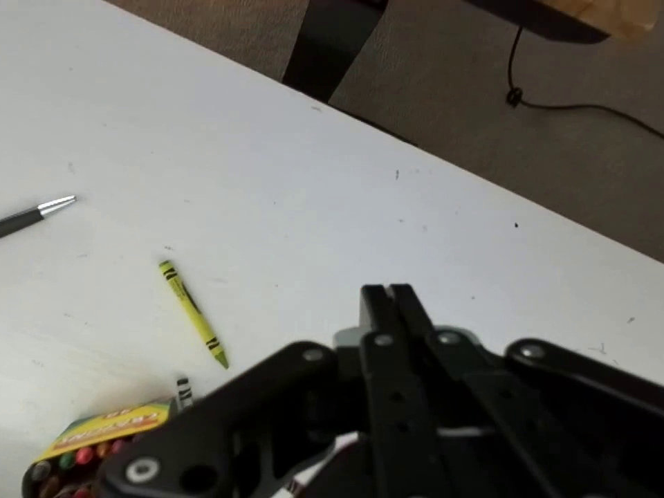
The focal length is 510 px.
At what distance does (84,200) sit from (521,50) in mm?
1288

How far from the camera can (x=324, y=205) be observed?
1.332 feet

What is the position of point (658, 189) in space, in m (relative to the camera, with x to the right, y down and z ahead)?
(0.868, -0.158, 1.422)

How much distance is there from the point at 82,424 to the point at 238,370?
112mm

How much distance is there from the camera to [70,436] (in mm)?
301

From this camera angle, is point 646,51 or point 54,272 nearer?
point 54,272

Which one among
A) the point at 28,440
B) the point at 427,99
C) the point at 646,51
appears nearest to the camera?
the point at 28,440

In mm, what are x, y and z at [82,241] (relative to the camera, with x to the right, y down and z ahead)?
(-182, -5, 359)

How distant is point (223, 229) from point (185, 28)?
3.025ft

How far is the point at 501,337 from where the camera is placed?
434 millimetres

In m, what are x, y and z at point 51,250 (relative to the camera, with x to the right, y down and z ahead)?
(-0.202, 0.001, 0.354)

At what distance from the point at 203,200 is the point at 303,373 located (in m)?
0.29

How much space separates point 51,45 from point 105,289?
0.19 m

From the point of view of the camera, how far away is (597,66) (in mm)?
1403

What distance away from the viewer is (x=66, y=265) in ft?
1.17

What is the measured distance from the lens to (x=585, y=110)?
1.39 m

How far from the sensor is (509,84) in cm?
134.1

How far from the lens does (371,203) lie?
0.42m

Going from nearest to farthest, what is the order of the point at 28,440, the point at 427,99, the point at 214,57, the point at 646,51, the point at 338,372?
the point at 338,372 → the point at 28,440 → the point at 214,57 → the point at 427,99 → the point at 646,51

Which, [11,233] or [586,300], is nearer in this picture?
[11,233]

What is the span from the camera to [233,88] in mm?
396

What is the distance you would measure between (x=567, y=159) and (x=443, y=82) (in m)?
0.39
